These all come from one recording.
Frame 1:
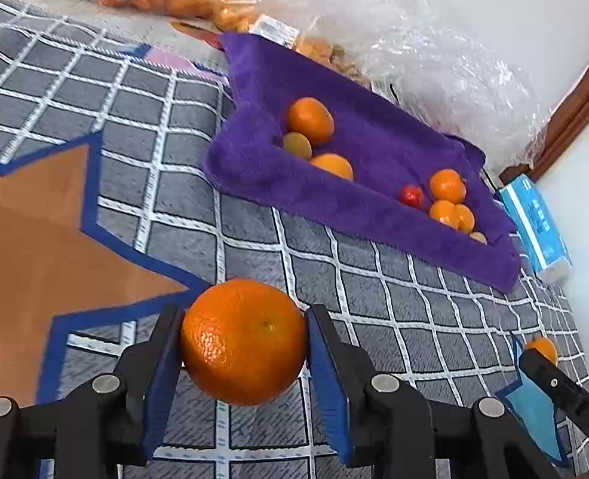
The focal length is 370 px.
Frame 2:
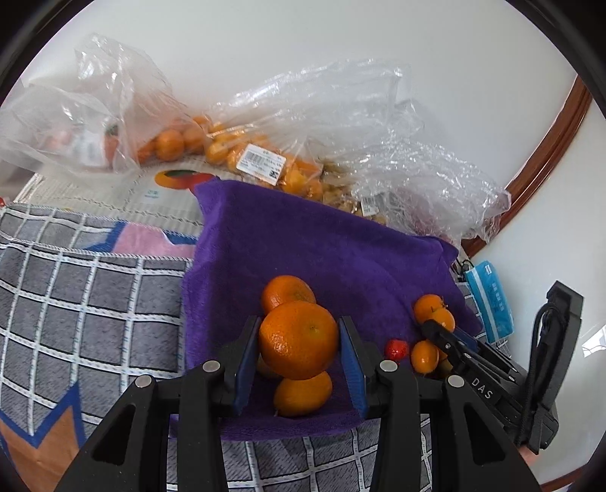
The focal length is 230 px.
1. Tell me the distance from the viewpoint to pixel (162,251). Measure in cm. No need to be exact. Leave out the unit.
17
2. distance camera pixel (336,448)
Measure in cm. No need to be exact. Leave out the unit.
13
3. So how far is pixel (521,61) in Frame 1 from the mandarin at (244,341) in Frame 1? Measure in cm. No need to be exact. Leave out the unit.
74
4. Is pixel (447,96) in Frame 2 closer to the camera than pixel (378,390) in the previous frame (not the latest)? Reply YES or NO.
NO
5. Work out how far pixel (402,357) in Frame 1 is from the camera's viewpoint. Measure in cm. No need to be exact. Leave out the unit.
22
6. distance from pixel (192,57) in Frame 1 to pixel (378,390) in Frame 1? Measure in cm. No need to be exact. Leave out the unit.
34
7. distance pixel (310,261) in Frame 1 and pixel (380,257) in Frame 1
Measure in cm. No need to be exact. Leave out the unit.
7
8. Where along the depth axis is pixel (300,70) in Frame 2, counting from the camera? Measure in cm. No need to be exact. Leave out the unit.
21
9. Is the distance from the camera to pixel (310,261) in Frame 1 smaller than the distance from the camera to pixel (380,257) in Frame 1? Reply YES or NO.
YES
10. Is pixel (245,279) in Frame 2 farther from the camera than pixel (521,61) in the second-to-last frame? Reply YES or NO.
NO
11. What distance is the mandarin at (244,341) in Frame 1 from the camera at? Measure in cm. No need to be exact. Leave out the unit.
9
